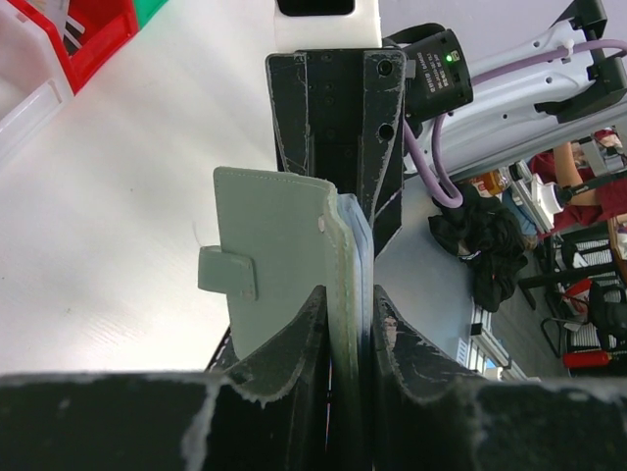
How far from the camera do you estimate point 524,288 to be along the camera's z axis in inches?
144.83

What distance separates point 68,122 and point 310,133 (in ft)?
1.067

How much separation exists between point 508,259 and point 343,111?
0.864 m

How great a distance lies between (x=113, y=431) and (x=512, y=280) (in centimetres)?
108.8

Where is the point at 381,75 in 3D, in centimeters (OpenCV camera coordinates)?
(3.5, -8.2, 21.3)

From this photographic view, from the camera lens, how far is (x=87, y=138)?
44.3 centimetres

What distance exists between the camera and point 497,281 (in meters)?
0.957

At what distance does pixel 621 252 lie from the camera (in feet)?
9.592

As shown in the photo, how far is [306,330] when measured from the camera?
9.9cm

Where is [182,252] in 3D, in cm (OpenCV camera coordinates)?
(-14.2, 1.9, 48.0)

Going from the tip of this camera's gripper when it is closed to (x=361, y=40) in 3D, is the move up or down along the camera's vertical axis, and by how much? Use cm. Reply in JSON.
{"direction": "up", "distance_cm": 12.3}

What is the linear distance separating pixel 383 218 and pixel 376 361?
0.517ft

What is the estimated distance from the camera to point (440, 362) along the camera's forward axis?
0.255 feet

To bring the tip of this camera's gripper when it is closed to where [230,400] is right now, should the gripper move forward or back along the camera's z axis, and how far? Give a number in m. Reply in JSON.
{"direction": "back", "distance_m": 0.110}

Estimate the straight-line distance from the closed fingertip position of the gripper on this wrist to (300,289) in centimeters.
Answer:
3.7

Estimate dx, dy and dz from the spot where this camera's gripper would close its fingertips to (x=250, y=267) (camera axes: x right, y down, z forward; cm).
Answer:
(-4.0, -0.5, 4.3)

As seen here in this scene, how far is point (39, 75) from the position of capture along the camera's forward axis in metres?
0.388

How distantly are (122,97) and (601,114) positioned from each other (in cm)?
79.2

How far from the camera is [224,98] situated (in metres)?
0.586

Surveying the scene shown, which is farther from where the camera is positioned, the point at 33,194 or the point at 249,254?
the point at 33,194

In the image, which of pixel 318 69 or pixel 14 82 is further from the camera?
pixel 14 82

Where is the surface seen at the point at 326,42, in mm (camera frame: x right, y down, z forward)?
(8, -104, 228)

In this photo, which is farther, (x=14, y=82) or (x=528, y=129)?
(x=528, y=129)

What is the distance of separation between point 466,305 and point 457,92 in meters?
0.723

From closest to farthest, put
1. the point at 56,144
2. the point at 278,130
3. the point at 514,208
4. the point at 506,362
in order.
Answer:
the point at 278,130 < the point at 56,144 < the point at 506,362 < the point at 514,208

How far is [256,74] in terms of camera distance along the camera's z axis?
0.644m

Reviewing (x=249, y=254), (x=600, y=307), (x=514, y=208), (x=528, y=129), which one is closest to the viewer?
(x=249, y=254)
